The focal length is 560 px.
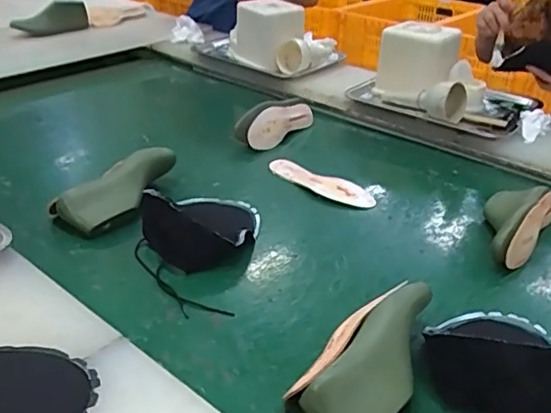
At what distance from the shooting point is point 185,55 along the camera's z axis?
1854 mm

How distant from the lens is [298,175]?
42.96 inches

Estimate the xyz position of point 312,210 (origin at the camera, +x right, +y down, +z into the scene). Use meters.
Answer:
(0.066, 0.007, 1.009)

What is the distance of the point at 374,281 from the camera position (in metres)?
0.841

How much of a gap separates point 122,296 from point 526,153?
2.855 ft

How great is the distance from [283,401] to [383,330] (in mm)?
139

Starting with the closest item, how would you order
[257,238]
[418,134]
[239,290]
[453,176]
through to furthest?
[239,290]
[257,238]
[453,176]
[418,134]

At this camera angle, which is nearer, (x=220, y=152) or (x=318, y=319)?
(x=318, y=319)

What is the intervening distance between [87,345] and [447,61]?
1.044 m

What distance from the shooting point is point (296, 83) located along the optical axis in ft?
5.095

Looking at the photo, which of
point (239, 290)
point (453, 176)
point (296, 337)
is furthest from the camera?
point (453, 176)

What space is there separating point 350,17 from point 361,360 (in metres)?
2.131

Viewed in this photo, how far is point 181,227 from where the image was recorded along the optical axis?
864 millimetres

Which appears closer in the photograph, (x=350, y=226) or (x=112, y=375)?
(x=112, y=375)

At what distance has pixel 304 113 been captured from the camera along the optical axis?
1303mm

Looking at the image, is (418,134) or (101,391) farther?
(418,134)

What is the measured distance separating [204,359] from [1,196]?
0.675 metres

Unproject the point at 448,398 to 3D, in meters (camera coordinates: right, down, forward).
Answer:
(0.190, 0.212, 0.621)

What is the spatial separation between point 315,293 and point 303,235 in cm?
15.8

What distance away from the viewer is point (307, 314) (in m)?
0.760

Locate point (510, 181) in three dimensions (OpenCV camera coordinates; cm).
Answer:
(47.7, -5.2, 114.3)

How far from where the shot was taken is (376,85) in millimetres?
1390

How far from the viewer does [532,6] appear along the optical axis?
142.1 cm
